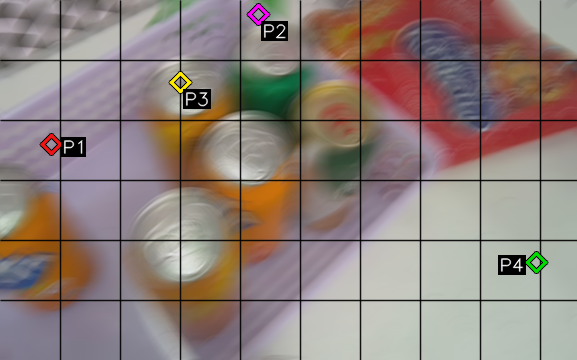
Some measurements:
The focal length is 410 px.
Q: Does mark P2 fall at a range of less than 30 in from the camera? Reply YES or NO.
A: YES.
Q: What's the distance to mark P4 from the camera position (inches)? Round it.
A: 15 in.
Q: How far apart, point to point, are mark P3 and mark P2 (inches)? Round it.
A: 5 in.
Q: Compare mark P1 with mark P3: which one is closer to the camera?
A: Mark P3.
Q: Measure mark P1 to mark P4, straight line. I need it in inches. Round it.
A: 17 in.
